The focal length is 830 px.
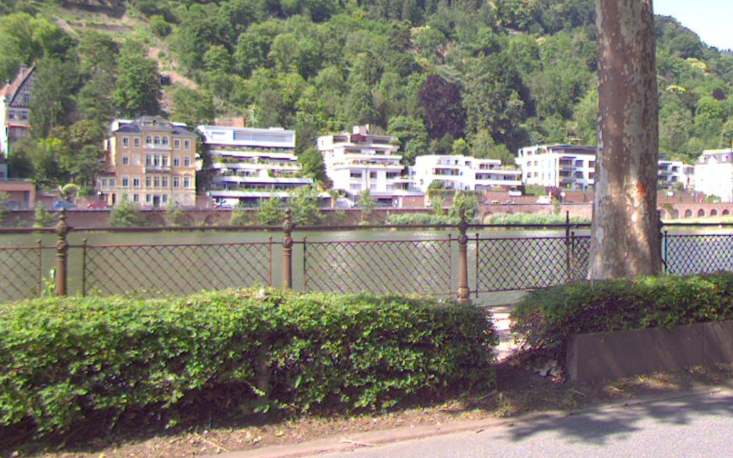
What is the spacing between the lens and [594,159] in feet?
30.3

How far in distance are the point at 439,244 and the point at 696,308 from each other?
4.11m

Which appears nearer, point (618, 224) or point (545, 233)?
point (618, 224)

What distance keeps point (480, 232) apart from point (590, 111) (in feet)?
8.93

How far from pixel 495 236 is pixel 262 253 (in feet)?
10.8

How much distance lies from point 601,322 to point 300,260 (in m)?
4.35

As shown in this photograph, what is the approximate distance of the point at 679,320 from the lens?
7.40 metres

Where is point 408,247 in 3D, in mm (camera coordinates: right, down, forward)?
(573, 232, 10831)

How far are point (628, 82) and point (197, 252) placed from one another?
5.22 metres

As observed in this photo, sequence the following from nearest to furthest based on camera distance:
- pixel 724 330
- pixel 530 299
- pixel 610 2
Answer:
pixel 530 299 < pixel 724 330 < pixel 610 2

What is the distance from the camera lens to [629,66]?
9.01m

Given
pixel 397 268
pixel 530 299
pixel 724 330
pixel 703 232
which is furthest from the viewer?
pixel 703 232

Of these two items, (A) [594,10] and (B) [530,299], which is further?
(A) [594,10]

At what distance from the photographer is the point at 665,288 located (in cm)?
737

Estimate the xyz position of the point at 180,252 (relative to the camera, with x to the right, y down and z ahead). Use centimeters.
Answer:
(-205, 24, 956)

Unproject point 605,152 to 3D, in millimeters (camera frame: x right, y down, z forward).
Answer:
(2735, -841, 9175)

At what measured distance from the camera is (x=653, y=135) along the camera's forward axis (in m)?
9.34

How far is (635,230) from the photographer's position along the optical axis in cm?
919

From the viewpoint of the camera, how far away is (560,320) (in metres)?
6.91

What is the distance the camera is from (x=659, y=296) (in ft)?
24.0

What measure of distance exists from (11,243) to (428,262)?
4.96 meters

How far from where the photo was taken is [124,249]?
9.34 meters

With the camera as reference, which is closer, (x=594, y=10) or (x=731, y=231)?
(x=594, y=10)
